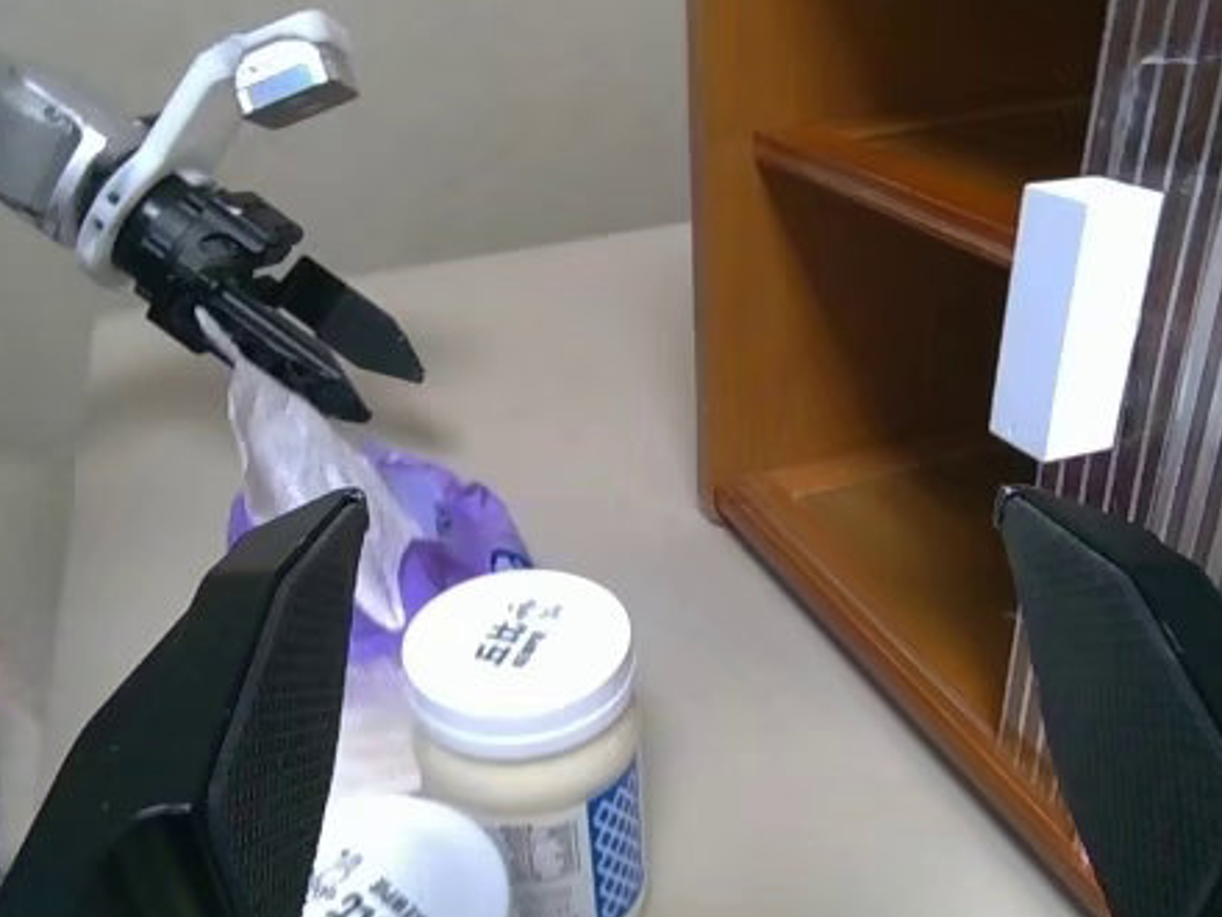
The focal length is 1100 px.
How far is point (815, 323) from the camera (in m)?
0.428
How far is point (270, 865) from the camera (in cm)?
7.8
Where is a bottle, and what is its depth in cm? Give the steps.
Location: (517, 657)
Opposite edges: (427, 788), (636, 758)
Size in the image = √((636 - 427)² + (788 - 758)²) = 211 px
Real size ≈ 5.1 cm
Distance = focal length · real size / size in the image = 1100 · 5.1 / 211 = 26.6 cm
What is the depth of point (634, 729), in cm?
27.2
